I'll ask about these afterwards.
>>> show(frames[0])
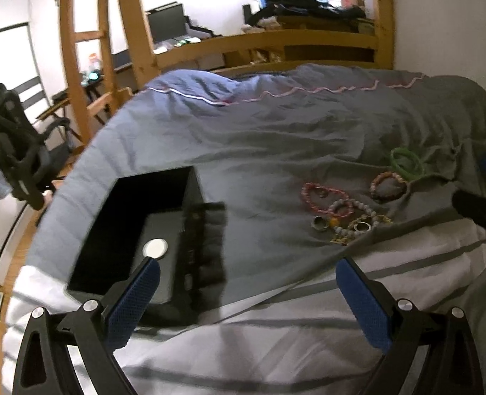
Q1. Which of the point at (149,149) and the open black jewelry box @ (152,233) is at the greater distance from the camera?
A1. The point at (149,149)

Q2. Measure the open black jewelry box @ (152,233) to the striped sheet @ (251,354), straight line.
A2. About 0.206 m

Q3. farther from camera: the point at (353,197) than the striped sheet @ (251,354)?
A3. Yes

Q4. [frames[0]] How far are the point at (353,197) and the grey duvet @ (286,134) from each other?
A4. About 0.164 m

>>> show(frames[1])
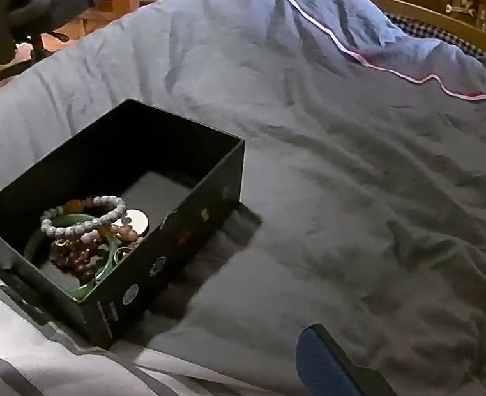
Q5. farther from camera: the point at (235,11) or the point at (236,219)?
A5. The point at (235,11)

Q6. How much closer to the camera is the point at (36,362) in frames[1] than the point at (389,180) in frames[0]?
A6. 0.111 m

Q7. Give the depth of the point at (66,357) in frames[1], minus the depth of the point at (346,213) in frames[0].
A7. -0.074 m

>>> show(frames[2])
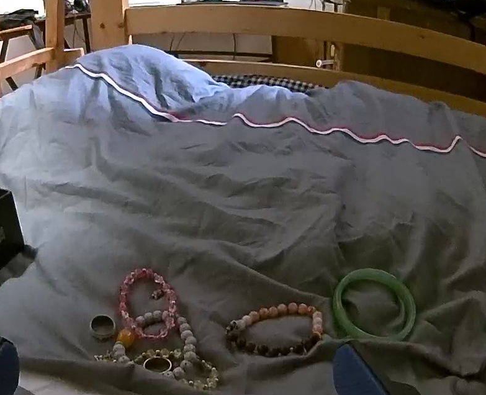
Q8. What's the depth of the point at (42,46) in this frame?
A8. About 1.594 m

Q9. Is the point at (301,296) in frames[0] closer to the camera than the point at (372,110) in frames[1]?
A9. Yes

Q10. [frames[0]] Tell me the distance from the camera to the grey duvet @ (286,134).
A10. About 0.363 m

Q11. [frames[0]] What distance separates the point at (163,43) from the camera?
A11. About 1.430 m

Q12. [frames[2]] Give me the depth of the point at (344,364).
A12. About 0.101 m

